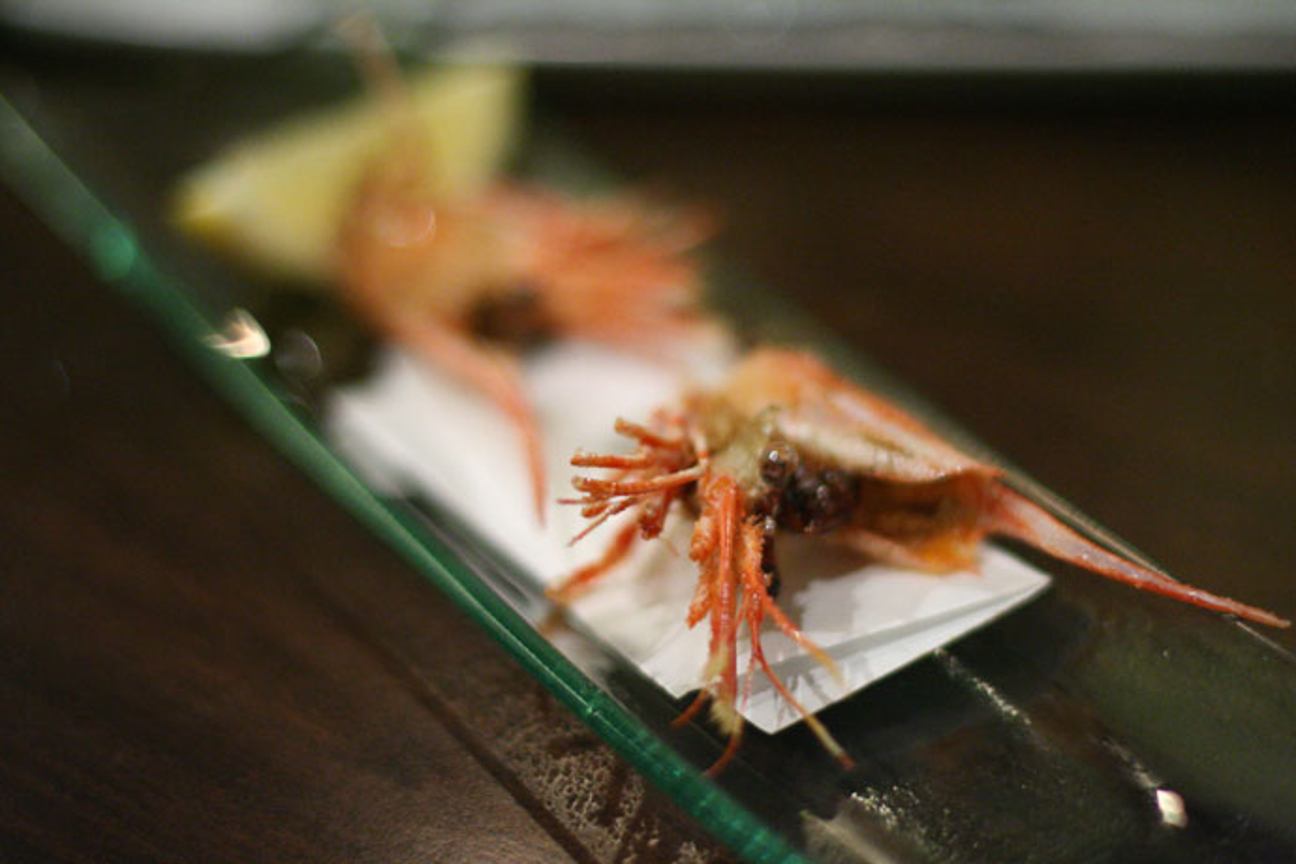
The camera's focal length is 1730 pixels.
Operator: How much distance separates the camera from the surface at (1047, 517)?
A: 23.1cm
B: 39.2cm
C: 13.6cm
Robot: A: 23.1cm
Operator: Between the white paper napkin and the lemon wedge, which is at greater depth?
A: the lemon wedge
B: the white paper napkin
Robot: A: the lemon wedge
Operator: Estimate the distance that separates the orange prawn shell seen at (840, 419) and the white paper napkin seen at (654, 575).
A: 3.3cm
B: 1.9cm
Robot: A: 3.3cm
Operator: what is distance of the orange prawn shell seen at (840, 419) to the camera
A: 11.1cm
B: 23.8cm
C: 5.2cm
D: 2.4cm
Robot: B: 23.8cm
